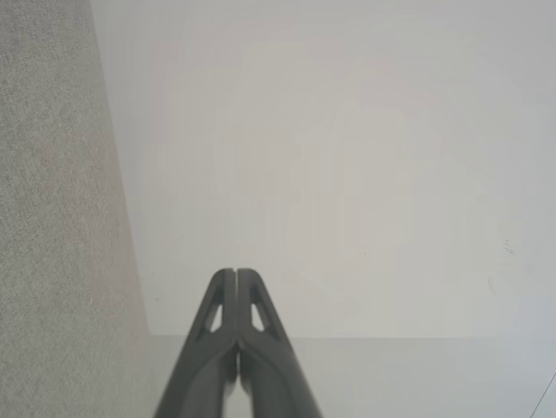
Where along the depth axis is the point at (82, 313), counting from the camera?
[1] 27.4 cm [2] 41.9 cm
1
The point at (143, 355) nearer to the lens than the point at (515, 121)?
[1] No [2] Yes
2
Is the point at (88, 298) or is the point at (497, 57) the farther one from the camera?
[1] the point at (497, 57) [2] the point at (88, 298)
1
